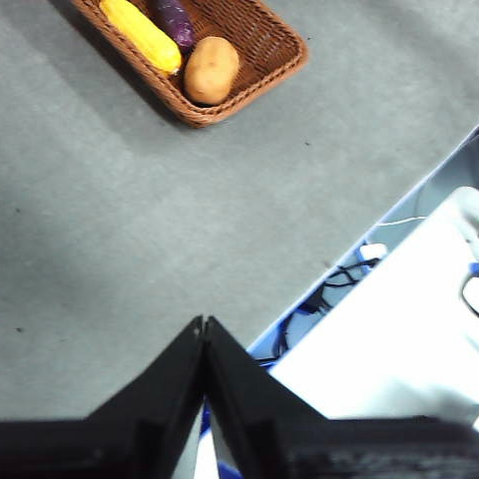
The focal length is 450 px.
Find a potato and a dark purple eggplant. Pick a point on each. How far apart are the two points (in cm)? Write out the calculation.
Potato: at (213, 64), depth ≈ 51.7 cm
Dark purple eggplant: at (173, 20), depth ≈ 55.9 cm
Offset across the image ≈ 8.5 cm
Depth offset = 55.9 - 51.7 = 4.2 cm
Total distance = √(offset across the image² + depth offset²) = √(8.5² + 4.2²) = 9.5 cm
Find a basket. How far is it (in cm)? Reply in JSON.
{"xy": [270, 49], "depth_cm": 55.6}
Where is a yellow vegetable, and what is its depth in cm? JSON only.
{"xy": [158, 47], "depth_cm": 51.9}
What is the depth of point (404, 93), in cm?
62.2
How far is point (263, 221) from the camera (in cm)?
49.9
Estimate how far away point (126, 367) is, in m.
0.41
